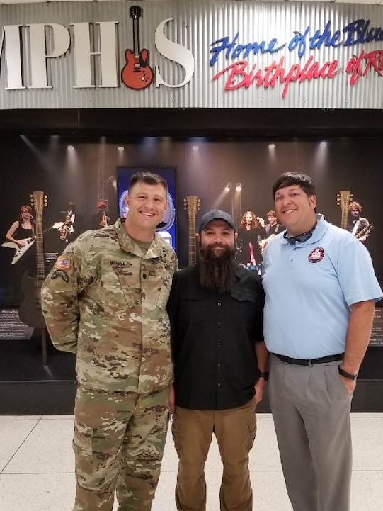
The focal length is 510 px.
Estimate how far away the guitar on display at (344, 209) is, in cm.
472.3
